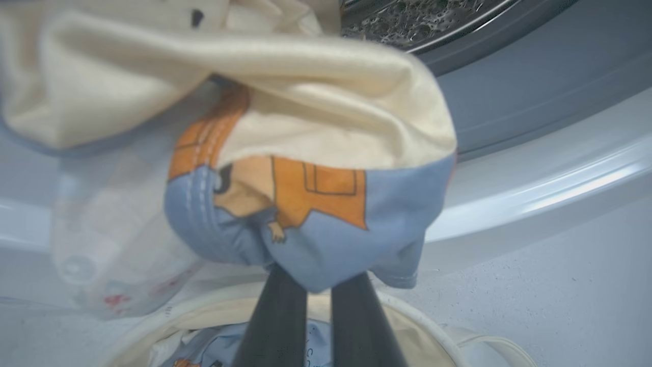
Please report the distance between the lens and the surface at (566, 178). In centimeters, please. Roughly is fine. Close to 16cm.
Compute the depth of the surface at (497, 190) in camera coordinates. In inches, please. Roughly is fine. Depth: 7in.
